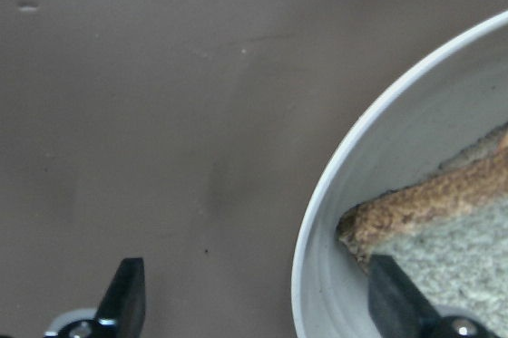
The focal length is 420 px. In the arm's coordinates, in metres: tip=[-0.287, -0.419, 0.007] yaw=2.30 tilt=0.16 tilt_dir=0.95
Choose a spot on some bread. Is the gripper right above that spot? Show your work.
Bread: pixel (442, 226)
Spot straight below the gripper: (248, 249)
Error right in the image ≈ 0.068 m
Error up in the image ≈ 0.020 m
Image right, in the arm's axes = (cos(yaw), sin(yaw)) = (cos(2.30), sin(2.30)) = (-0.666, 0.746)
Image up, in the arm's axes = (-sin(yaw), cos(yaw)) = (-0.746, -0.666)
Move = error right × image right + error up × image up = 0.068 × (-0.666, 0.746) + 0.020 × (-0.746, -0.666) = (-0.060, 0.037) m
Target = tip + move = (-0.287, -0.419) + (-0.060, 0.037) = (-0.347, -0.382) m
Length of the move = √((-0.060)² + 0.037²) = 0.070 m
Lined up (within 0.02 m)? 0.070 ≥ 0.02, so no
